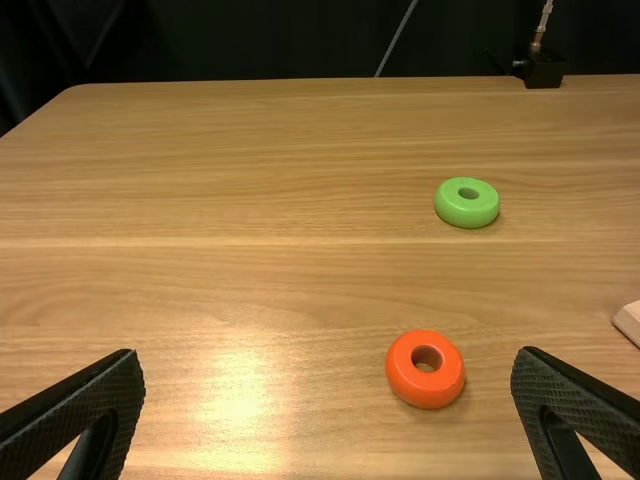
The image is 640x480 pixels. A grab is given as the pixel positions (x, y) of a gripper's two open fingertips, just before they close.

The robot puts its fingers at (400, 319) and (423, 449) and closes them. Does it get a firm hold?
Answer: Yes

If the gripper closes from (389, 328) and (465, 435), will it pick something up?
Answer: Yes

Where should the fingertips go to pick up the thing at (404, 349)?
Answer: [[367, 356], [480, 397]]

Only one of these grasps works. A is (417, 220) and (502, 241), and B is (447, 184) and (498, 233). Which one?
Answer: B

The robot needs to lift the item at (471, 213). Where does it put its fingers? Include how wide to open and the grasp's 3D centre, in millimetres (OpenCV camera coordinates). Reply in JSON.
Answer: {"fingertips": [[422, 199], [510, 218]], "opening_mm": 74, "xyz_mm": [120, -25, 331]}

